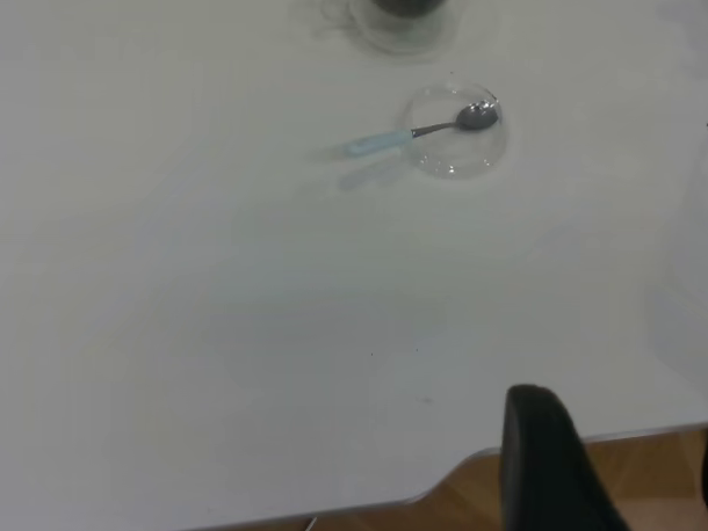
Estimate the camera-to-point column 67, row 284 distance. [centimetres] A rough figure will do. approximately 50 centimeters
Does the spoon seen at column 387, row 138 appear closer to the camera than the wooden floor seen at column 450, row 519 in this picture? yes
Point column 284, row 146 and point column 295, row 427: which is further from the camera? point column 284, row 146
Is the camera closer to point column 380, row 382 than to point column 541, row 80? yes
